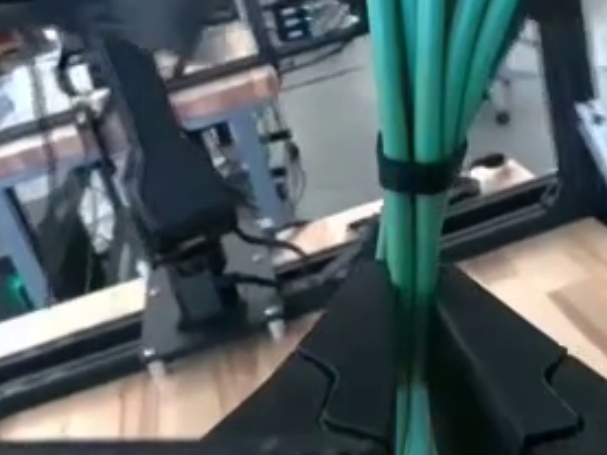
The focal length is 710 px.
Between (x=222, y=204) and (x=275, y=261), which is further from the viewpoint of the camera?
(x=275, y=261)

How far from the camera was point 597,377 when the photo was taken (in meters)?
0.069

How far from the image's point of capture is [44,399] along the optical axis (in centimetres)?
64.9

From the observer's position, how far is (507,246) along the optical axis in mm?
660

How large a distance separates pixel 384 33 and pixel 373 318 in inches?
1.36

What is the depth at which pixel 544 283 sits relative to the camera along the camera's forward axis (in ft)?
1.935

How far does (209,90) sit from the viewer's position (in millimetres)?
1594

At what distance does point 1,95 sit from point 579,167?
75.40 inches

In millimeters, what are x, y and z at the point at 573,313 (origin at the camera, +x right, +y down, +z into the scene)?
(210, 67, 543)

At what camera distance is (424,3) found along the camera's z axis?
8.3 centimetres

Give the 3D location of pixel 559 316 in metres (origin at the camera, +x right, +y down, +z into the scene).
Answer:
(0.201, 0.069, 0.545)

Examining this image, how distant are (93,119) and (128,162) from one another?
1.179m

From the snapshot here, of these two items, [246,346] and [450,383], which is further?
[246,346]

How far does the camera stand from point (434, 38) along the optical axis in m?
0.085

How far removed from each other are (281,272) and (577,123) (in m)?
0.309

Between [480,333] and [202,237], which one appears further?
[202,237]

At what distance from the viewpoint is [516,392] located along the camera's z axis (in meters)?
0.066

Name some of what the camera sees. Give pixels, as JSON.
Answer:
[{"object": "dark tie", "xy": [413, 176]}]
